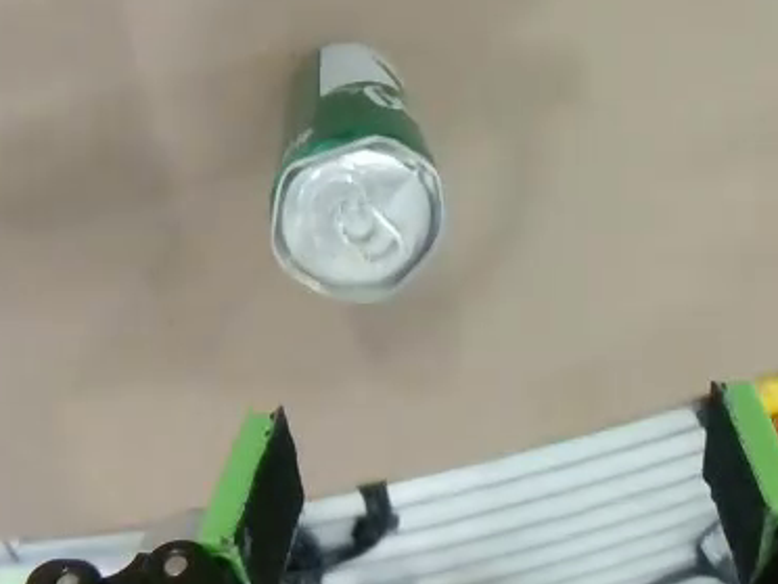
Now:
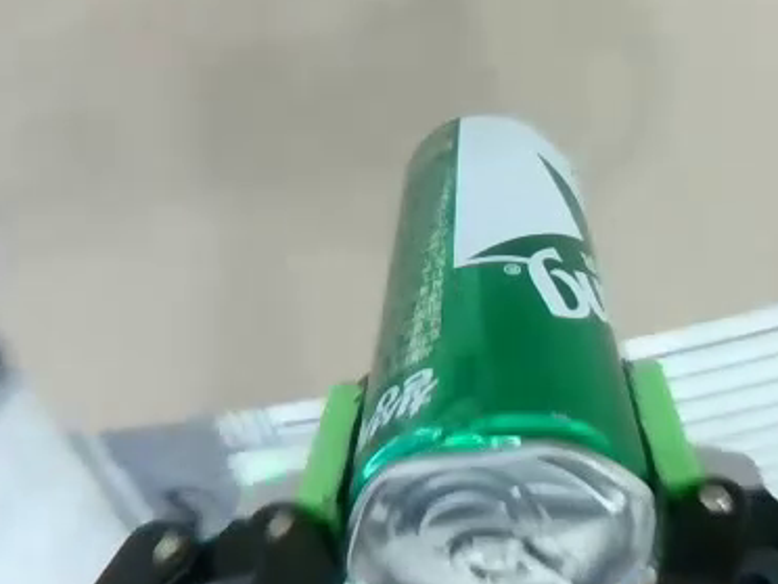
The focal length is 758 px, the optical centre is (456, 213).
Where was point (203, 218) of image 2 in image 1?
out of view
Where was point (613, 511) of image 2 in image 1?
moved
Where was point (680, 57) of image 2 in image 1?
hidden
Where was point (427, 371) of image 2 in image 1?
moved
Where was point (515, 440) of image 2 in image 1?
moved
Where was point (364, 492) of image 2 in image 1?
moved
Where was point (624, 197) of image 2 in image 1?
[338, 332]
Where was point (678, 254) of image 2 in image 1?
[410, 393]
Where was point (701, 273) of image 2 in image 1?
[441, 412]
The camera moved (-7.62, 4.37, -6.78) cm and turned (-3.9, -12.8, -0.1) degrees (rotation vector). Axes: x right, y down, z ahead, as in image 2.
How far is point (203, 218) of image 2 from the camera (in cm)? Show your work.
Same point in image 1: out of view, so can't triangulate
Depth ~ 46.6 cm
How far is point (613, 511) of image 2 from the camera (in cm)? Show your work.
Same point in image 1: it moved, so can't triangulate
Depth ~ 10.6 cm
